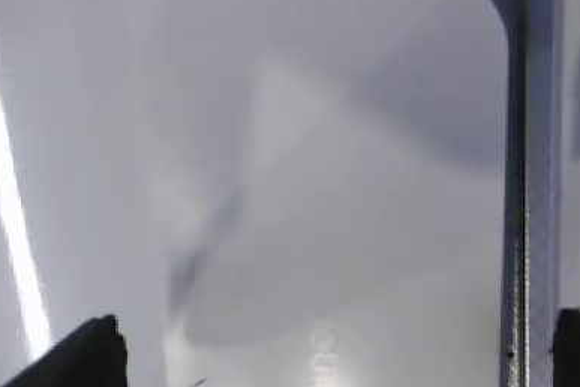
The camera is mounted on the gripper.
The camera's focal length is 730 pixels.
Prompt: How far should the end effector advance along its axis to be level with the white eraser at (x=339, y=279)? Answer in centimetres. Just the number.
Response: 3.8

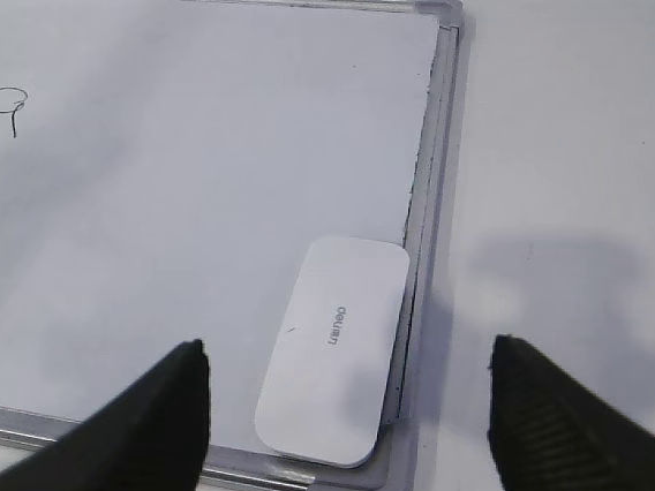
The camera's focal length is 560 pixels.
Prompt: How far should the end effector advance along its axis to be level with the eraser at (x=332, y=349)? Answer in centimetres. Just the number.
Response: 17.4

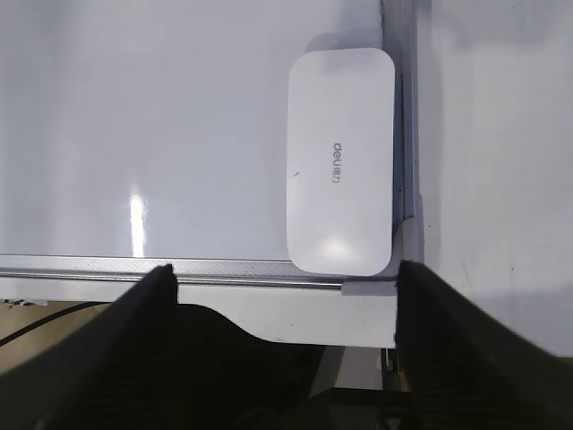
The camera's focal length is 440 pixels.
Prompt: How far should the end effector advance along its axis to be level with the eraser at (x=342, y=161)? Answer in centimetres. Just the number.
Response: 16.4

